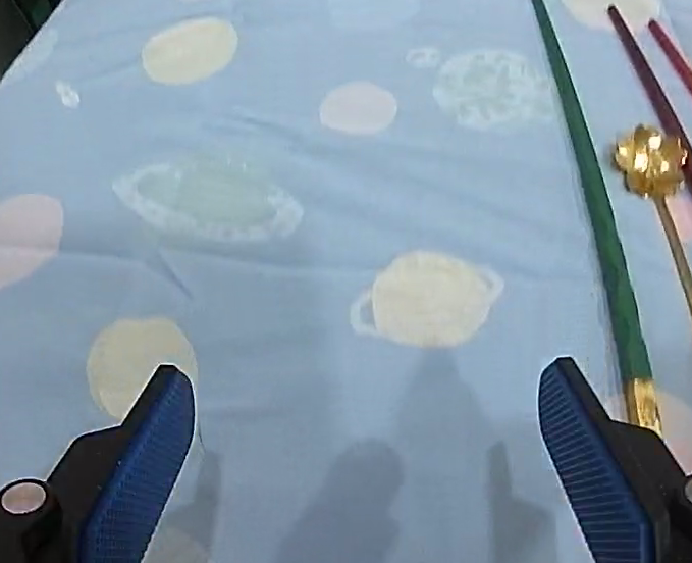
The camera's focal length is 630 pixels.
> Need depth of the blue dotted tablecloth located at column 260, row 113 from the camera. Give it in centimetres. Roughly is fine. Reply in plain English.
From where the picture was taken, the blue dotted tablecloth located at column 260, row 113 is about 24 centimetres away.
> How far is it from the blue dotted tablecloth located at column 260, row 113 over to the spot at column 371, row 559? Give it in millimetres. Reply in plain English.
The vector from the blue dotted tablecloth located at column 260, row 113 to the spot at column 371, row 559 has a length of 169 millimetres.
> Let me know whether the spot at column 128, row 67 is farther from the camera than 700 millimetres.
No
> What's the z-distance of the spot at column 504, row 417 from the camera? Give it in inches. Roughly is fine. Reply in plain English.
The z-distance from the camera to the spot at column 504, row 417 is 7 inches.
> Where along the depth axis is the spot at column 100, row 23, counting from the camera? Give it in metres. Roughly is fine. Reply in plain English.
The spot at column 100, row 23 has a depth from the camera of 0.29 metres.
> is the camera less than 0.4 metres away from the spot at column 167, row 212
Yes
